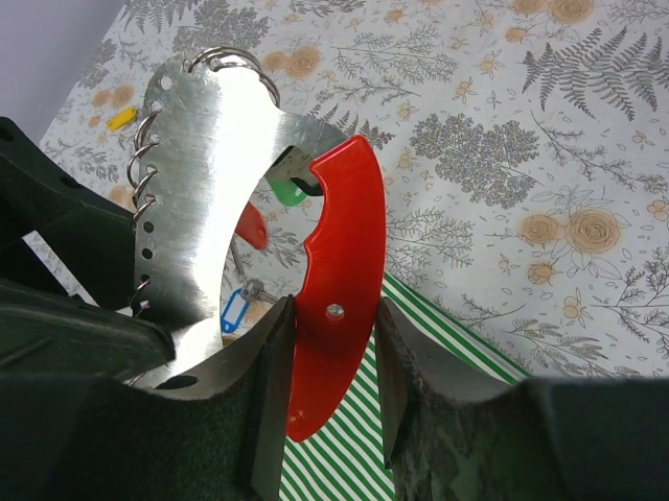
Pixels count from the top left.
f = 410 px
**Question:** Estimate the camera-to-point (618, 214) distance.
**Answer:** 33.9 cm, roughly.

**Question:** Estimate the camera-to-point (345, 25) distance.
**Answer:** 48.8 cm, roughly.

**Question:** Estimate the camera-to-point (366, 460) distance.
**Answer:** 33.7 cm, roughly.

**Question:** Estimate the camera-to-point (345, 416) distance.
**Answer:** 35.2 cm, roughly.

